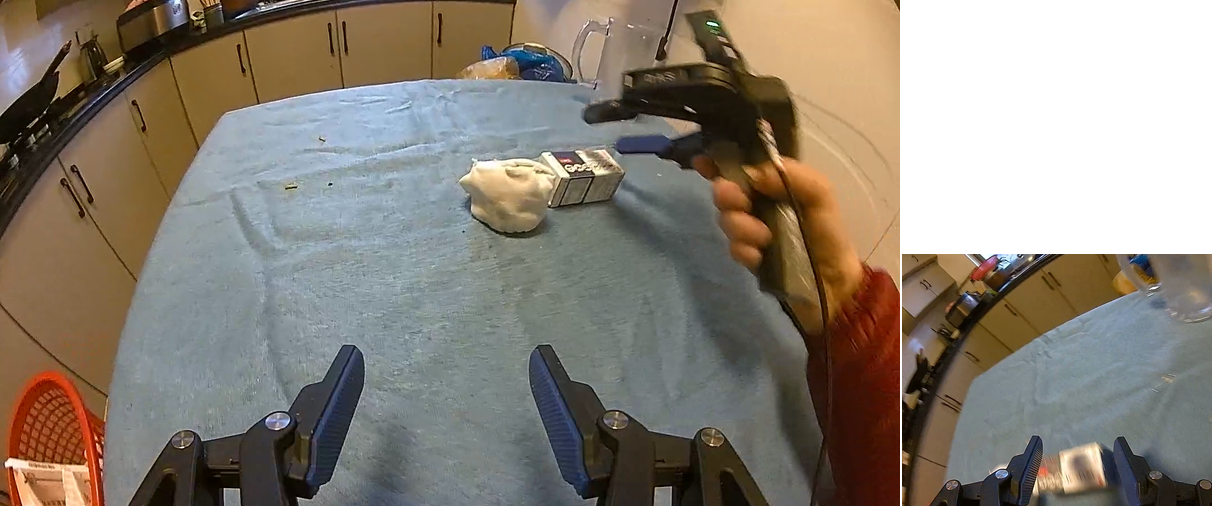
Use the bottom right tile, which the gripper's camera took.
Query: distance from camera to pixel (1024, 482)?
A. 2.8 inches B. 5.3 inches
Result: A
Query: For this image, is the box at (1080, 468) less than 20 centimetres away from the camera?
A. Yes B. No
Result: A
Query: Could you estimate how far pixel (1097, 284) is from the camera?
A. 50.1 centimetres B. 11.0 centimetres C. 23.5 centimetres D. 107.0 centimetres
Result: D
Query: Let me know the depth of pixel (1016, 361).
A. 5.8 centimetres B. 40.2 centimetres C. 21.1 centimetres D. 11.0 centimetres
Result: B
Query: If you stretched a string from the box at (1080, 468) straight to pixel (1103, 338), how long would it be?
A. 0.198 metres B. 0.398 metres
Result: A
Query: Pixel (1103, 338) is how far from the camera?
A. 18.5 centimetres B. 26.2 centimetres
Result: B
